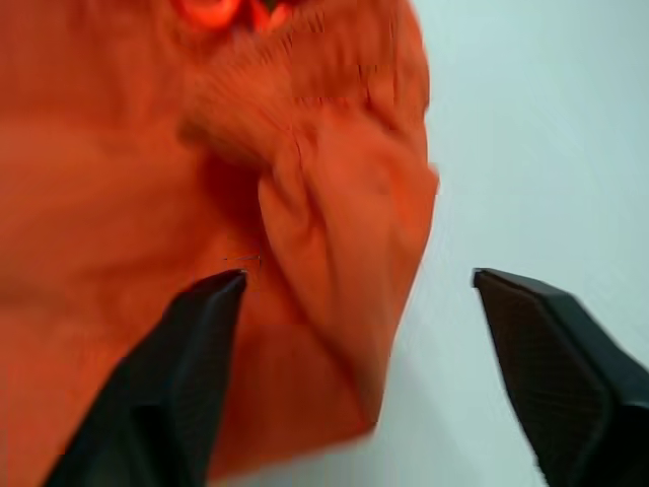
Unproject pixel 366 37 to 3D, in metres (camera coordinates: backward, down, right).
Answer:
(-0.116, -0.060, 0.013)

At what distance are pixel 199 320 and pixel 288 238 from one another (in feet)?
0.112

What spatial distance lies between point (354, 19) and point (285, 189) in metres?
0.056

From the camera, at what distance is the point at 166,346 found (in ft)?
0.219

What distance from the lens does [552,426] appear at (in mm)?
72

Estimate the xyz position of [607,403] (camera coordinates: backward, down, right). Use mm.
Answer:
(-59, 24, 43)

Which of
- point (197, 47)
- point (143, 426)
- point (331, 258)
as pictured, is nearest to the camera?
point (143, 426)

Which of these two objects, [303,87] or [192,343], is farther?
[303,87]

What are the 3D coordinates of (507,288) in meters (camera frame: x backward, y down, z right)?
(-0.090, 0.010, 0.042)

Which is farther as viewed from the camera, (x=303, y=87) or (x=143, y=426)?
(x=303, y=87)

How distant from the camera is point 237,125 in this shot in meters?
0.103

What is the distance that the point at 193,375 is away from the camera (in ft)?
0.218

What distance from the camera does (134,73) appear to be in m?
0.159

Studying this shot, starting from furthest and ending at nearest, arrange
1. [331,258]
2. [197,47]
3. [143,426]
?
[197,47], [331,258], [143,426]

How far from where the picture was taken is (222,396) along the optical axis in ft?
0.271

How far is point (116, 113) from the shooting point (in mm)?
151

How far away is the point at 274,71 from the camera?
0.111 m

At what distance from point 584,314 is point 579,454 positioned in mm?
24

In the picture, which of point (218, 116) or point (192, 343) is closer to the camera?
point (192, 343)

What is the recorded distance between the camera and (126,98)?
15.4 cm

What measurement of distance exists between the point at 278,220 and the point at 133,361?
49mm

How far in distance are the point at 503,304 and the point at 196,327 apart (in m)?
0.067
